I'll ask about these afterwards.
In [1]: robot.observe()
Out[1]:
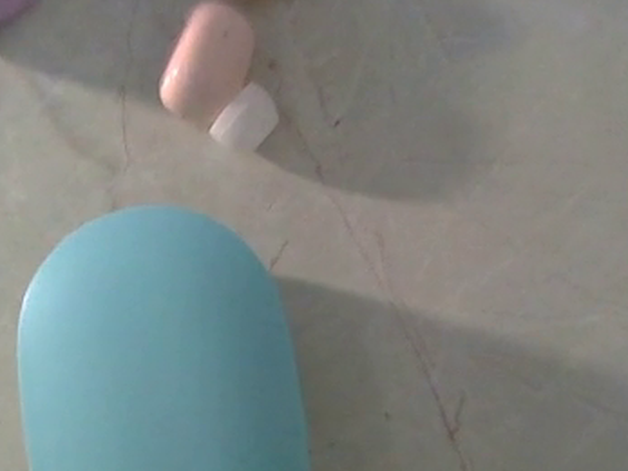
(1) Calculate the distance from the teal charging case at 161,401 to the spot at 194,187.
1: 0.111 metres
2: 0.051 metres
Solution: 2: 0.051 metres
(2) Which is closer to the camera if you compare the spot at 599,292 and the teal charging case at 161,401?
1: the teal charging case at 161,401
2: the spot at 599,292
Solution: 1: the teal charging case at 161,401
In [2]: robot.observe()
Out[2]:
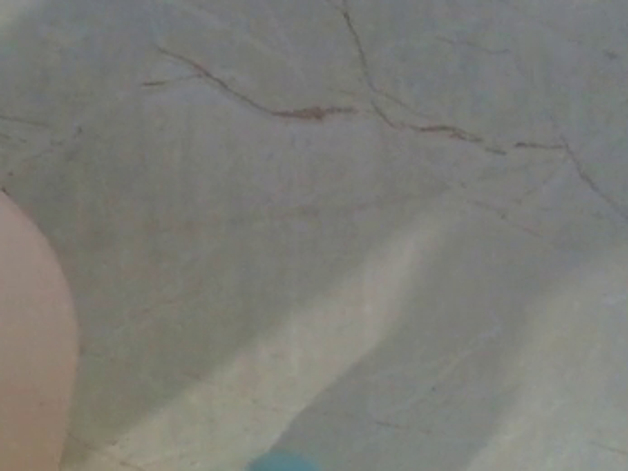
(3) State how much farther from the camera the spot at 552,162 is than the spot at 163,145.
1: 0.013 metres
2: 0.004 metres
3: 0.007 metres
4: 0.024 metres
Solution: 4: 0.024 metres
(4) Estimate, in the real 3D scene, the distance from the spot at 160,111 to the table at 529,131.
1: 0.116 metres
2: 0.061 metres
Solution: 2: 0.061 metres
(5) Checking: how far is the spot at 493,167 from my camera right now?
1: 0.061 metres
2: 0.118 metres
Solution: 2: 0.118 metres
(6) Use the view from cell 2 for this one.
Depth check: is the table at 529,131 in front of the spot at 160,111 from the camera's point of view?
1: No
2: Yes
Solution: 1: No
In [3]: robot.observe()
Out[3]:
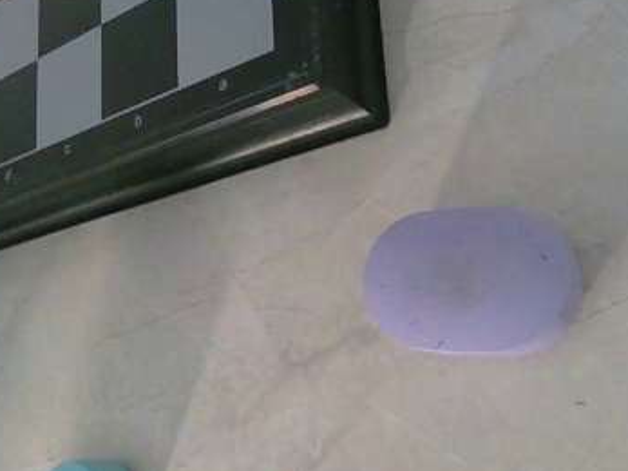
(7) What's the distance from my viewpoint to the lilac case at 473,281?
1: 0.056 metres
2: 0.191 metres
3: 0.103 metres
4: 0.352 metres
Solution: 2: 0.191 metres
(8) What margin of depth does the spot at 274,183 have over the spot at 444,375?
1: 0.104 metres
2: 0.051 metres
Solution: 2: 0.051 metres
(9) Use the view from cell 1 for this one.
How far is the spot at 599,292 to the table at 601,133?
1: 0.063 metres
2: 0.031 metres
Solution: 2: 0.031 metres
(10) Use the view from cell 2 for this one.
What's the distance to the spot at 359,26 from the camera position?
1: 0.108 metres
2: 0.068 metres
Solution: 1: 0.108 metres
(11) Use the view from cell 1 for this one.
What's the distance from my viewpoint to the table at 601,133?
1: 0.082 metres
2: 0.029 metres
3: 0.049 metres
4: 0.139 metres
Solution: 4: 0.139 metres
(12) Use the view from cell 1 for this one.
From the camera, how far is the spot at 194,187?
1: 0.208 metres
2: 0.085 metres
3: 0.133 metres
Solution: 3: 0.133 metres
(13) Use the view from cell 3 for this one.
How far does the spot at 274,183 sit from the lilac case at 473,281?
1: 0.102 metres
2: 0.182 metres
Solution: 1: 0.102 metres
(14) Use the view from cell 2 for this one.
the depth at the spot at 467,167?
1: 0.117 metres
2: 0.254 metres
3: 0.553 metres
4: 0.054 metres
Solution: 1: 0.117 metres
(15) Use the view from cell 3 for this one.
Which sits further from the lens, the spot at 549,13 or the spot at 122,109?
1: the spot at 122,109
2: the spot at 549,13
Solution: 1: the spot at 122,109
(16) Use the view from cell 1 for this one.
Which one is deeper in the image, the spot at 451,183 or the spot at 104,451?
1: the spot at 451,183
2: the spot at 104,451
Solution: 1: the spot at 451,183
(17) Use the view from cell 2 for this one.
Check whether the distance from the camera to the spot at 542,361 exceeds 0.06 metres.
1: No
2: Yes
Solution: 2: Yes
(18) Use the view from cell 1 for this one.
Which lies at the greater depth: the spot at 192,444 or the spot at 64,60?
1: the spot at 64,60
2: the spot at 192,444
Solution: 1: the spot at 64,60
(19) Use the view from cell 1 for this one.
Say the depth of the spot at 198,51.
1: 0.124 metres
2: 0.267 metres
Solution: 1: 0.124 metres
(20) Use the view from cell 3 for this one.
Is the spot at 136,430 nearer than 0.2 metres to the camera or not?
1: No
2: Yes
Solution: 1: No
